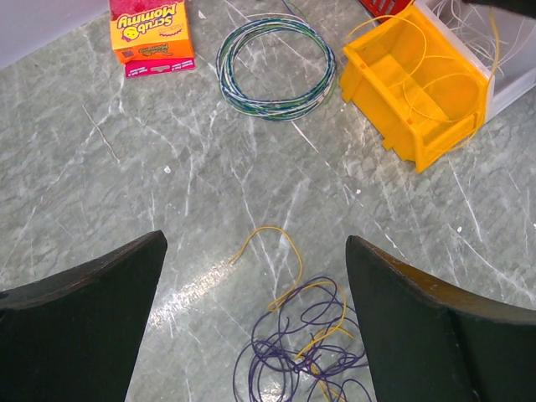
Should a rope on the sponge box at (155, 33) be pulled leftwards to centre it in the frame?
no
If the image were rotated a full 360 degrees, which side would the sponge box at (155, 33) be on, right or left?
left
